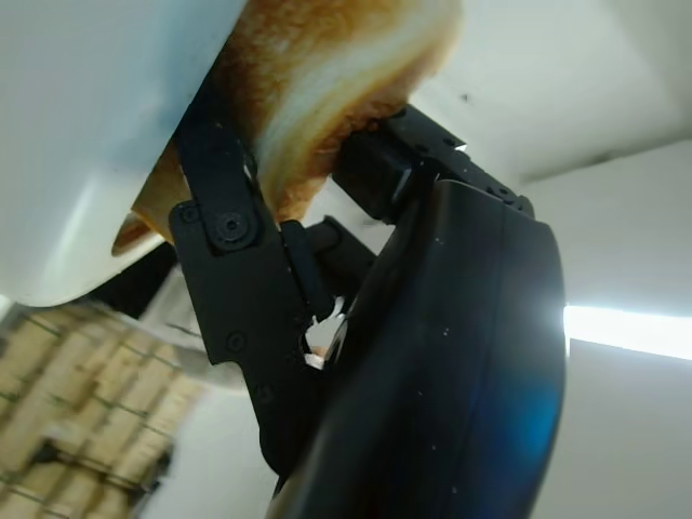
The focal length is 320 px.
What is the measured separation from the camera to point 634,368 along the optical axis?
3.469ft

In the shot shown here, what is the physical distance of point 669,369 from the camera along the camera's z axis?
3.199ft

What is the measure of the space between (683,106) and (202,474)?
3.609 m

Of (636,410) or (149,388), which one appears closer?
(636,410)

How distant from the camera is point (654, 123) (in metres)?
1.584

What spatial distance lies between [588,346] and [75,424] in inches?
100.95

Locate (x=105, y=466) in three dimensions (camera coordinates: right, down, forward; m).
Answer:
(-1.374, 1.276, 1.911)

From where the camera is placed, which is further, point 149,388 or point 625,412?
point 149,388

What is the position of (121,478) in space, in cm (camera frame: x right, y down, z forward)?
(-132.2, 139.4, 198.0)

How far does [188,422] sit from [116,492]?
21.12 inches

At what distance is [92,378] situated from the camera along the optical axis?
1848 mm

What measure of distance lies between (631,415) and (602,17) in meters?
1.530

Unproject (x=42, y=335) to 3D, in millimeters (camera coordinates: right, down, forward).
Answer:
(-1542, 433, 1689)

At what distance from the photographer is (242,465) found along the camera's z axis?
263.3cm

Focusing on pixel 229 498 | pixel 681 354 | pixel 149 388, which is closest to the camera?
pixel 681 354

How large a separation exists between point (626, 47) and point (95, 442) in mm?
3365

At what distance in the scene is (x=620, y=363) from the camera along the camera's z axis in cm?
110.1

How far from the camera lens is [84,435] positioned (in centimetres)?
182.7

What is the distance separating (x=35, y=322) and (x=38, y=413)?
19.13 inches

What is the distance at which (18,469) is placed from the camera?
1.625m

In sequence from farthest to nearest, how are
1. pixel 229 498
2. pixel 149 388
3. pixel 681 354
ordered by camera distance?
pixel 229 498 > pixel 149 388 > pixel 681 354

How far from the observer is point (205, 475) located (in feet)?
7.910

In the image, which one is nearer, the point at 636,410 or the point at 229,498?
the point at 636,410
